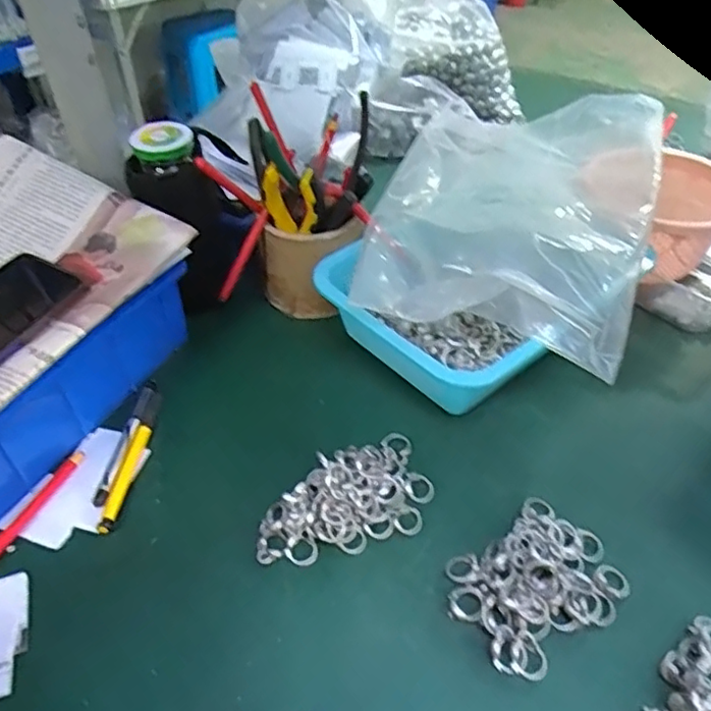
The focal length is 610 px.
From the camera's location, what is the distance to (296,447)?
1.590ft

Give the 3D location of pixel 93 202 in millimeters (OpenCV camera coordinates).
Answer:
(-208, -122, 487)

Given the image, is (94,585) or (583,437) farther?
(583,437)

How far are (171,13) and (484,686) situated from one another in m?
2.067

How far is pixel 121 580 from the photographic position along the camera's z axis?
399 millimetres

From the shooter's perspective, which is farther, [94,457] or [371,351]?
[371,351]

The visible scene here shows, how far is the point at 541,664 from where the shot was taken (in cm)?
35.9

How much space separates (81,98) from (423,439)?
0.390 metres

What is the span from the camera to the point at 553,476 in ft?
1.513

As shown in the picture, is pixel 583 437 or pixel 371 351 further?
pixel 371 351

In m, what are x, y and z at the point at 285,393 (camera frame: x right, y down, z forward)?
(-0.060, 0.033, 0.532)

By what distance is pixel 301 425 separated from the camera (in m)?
0.502

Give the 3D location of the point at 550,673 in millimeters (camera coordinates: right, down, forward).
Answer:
(113, 184, 356)

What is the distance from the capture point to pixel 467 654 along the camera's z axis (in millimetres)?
364

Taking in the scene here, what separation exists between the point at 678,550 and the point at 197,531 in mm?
329

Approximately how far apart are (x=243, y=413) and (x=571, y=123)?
0.423m

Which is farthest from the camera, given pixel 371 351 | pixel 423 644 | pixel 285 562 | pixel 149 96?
pixel 149 96

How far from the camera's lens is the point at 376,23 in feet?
2.139

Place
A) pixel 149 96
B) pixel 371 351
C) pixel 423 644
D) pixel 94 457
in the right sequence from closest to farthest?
1. pixel 423 644
2. pixel 94 457
3. pixel 371 351
4. pixel 149 96

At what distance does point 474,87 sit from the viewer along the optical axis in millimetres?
830

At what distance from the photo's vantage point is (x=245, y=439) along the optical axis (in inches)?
19.29

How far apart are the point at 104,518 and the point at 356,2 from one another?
1.840 ft

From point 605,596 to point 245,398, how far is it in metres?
0.309
